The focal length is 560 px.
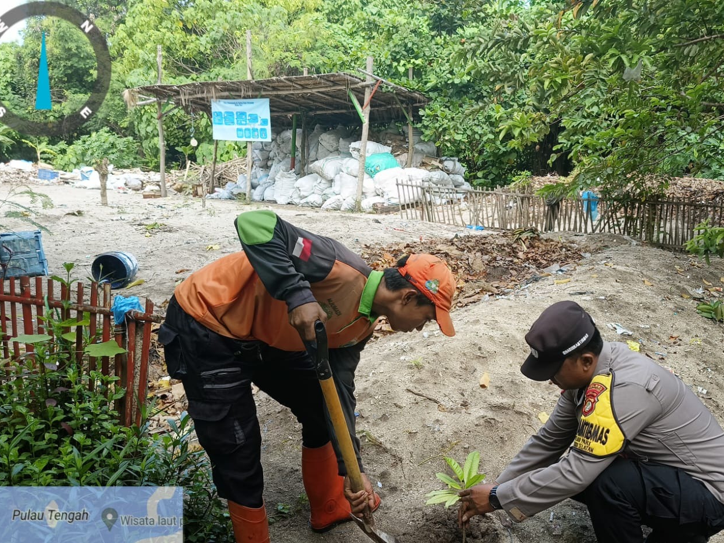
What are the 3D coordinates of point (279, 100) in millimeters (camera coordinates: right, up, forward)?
(-2466, 5094, 16577)

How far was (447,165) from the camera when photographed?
1672 cm

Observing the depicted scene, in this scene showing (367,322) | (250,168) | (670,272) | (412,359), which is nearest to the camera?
(367,322)

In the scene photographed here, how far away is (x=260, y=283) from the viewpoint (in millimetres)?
2094

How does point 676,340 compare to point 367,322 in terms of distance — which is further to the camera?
point 676,340

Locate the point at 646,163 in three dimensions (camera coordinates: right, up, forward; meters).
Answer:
(3.84, 1.46, 7.53)

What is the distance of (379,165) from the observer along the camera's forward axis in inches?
631

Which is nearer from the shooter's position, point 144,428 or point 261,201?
point 144,428

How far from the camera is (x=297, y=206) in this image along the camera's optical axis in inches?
626

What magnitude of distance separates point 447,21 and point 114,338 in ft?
60.8

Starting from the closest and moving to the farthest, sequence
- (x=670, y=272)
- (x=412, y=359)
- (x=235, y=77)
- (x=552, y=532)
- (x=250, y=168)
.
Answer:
(x=552, y=532), (x=412, y=359), (x=670, y=272), (x=250, y=168), (x=235, y=77)

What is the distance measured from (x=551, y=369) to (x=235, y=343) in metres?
1.19

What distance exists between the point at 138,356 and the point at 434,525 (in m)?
1.70

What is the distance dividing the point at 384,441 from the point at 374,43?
56.4 feet

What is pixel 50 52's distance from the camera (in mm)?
27506

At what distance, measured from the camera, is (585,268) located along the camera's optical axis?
21.7 ft

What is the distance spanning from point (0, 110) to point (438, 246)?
17.6ft

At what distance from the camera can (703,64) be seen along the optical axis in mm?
5748

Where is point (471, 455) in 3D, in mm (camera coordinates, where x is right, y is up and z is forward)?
(516, -863, 2616)

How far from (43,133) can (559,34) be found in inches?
1148

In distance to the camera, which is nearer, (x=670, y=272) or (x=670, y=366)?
(x=670, y=366)

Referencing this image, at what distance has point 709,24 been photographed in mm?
4998

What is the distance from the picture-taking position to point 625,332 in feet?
14.9
